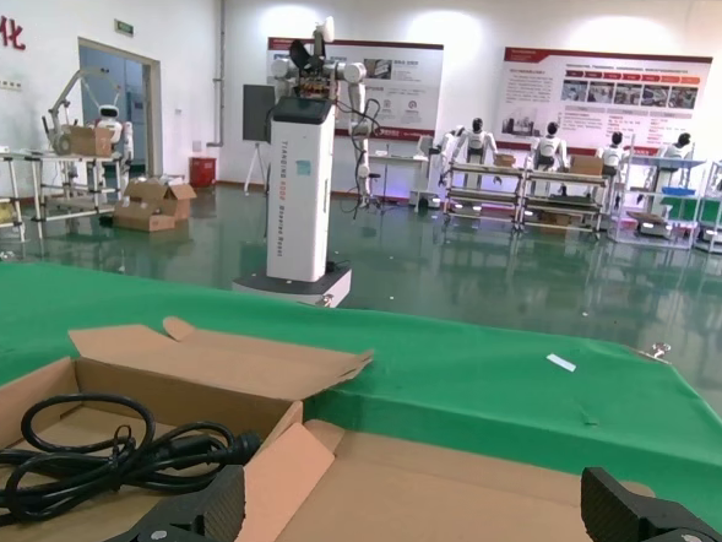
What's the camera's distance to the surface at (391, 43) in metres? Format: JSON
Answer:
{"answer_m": 6.23}
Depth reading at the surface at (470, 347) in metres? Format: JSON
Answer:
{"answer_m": 0.69}
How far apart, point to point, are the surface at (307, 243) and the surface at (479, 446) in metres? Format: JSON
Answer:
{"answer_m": 2.21}
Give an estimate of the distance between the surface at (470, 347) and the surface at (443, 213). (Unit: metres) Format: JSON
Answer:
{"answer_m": 5.67}
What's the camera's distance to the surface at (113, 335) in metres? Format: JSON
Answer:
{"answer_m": 0.59}
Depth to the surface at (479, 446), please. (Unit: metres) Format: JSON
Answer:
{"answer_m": 0.47}
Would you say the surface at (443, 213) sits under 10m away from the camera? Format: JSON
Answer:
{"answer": true}
